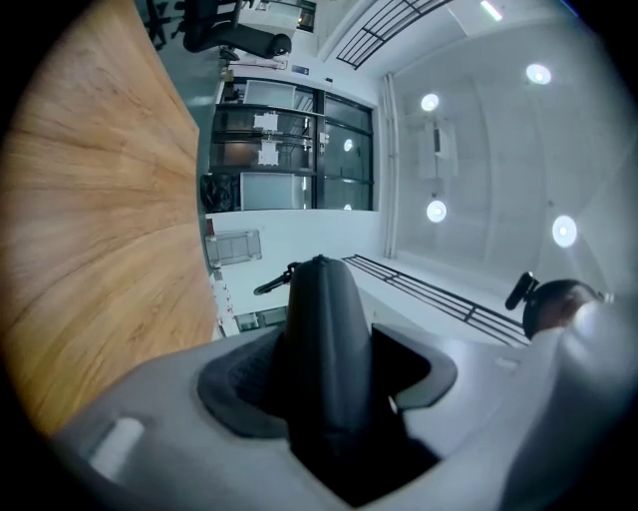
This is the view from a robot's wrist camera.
* **point 409,246 or point 242,151 farther away:** Point 409,246
* **point 410,169 camera depth:** 11.1 feet
* **larger camera distance point 230,169 or point 187,287:** Point 230,169
* **measured depth of point 419,276:** 8.9 feet
* **point 419,276 to point 459,235 straight line:** 4.4 feet
* **depth reading for point 459,235:** 8.6 feet
